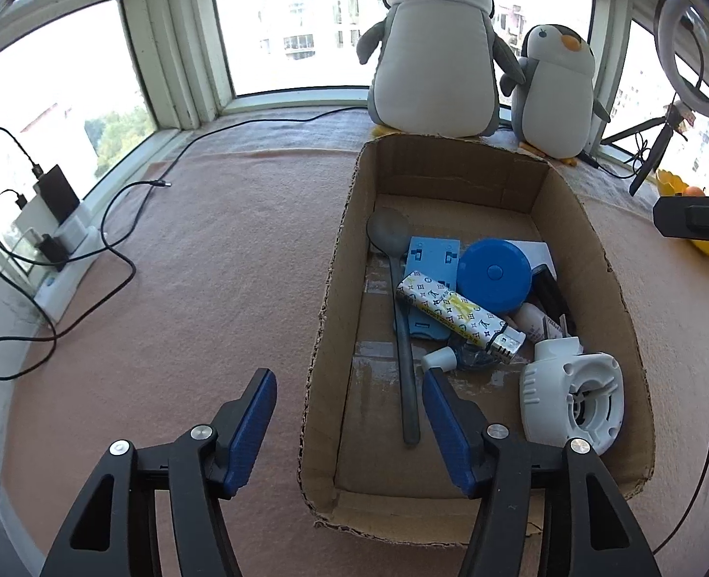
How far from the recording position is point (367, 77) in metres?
0.42

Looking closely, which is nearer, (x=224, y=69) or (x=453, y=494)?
(x=453, y=494)

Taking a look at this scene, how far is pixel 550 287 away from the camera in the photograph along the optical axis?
168mm

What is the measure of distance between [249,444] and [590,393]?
158mm

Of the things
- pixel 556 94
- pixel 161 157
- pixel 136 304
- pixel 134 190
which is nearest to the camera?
pixel 136 304

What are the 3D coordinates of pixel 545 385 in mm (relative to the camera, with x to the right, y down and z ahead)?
(92, 46, 116)

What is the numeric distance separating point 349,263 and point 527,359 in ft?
0.43

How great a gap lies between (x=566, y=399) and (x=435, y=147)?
213mm

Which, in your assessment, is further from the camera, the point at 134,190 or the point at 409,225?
the point at 134,190

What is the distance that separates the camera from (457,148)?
8.89 inches

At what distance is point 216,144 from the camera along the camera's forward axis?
15.18 inches

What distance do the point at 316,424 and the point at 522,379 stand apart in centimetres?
11.3

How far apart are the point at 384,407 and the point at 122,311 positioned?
235mm

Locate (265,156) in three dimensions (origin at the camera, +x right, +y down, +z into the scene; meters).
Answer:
(-0.111, -0.167, 0.338)

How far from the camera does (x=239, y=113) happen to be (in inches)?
17.94

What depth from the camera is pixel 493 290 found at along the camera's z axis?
169 millimetres

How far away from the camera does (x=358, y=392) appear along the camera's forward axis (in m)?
0.16

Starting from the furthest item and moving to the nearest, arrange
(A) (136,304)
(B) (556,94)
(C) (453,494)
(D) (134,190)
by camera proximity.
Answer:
(D) (134,190), (B) (556,94), (A) (136,304), (C) (453,494)

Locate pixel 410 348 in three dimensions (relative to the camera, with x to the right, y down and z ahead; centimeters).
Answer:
(3.3, 3.5, 17.1)

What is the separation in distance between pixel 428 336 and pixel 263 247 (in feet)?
0.50

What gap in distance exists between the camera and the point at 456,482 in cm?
6.8

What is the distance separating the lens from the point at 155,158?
0.37m

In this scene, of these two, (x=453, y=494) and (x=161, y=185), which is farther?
(x=161, y=185)
